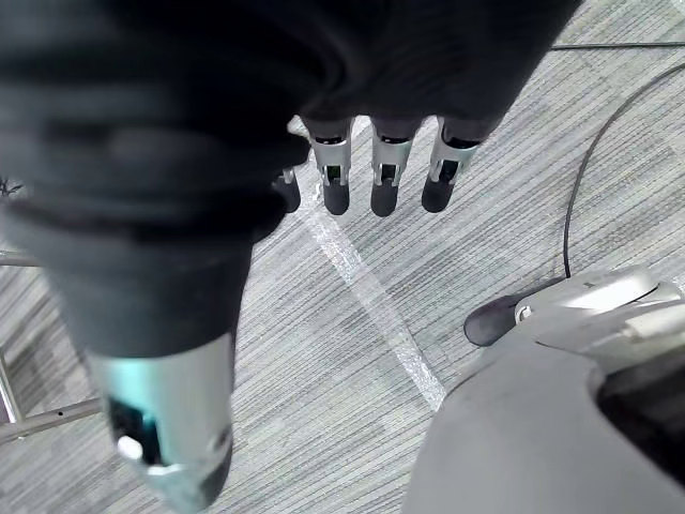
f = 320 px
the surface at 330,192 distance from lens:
7.0 in.
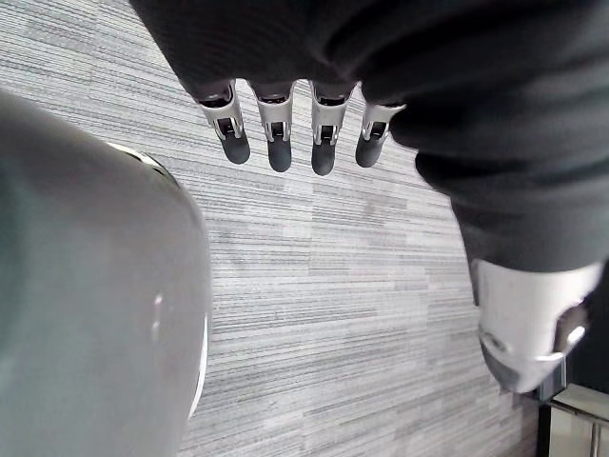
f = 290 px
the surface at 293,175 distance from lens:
26.3 in.
